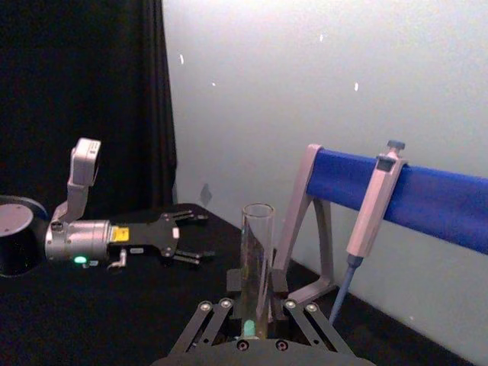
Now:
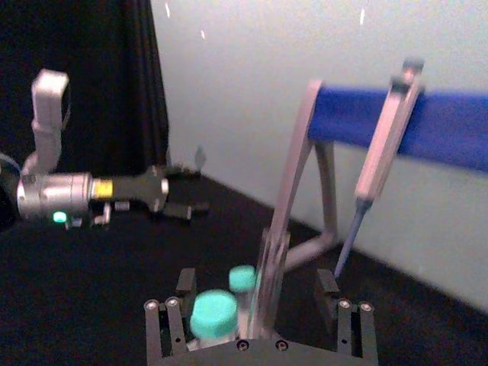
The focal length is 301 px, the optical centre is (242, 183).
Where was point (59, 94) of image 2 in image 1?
[93, 159]
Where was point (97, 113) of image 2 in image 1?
[111, 150]
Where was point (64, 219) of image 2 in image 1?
[83, 261]
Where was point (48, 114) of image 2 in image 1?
[82, 174]
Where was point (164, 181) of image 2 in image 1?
[175, 229]
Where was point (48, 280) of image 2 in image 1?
[62, 316]
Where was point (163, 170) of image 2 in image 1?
[174, 217]
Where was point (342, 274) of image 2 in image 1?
[337, 320]
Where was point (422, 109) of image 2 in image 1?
[404, 182]
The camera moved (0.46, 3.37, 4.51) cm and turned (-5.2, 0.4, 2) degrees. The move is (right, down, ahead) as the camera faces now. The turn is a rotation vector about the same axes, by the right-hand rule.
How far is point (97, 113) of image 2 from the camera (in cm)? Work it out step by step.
Match in image 1: (111, 150)
Lens distortion: small
Corrected for the turn = (111, 150) rotated by (5.2, -0.4, -2) degrees = (105, 127)
Disparity in y = 127 - 113 = 14 px
Pixels from centre = 127 - 183 = -56 px
Depth = (focal length * move down - pixels from centre * move ahead) / disparity = (301 * 3.37 - (-56) * 4.51) / 14 = (1014.37 - (-252.56)) / 14 = 1266.93 / 14 = 90.5 cm
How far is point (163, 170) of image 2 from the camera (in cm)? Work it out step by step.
Match in image 1: (174, 217)
Lens distortion: small
Corrected for the turn = (174, 217) rotated by (5.2, -0.4, -2) degrees = (173, 192)
Disparity in y = 192 - 170 = 22 px
Pixels from centre = 192 - 183 = 9 px
Depth = (focal length * move down - pixels from centre * move ahead) / disparity = (301 * 3.37 - 9 * 4.51) / 22 = (1014.37 - 40.59) / 22 = 973.78 / 22 = 44.3 cm
